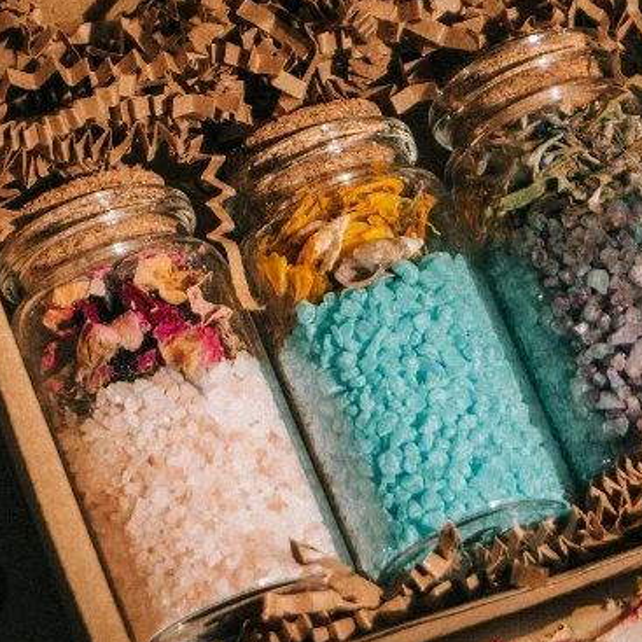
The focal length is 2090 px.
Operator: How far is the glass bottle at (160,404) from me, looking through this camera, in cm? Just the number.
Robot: 42.0
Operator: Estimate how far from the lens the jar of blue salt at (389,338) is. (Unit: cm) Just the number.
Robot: 42.8
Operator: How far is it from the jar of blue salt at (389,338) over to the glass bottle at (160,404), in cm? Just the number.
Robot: 4.8
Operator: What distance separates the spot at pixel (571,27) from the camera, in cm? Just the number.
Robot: 45.9
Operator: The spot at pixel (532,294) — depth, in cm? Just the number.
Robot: 44.1
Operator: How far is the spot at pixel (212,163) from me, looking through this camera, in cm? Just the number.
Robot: 46.0
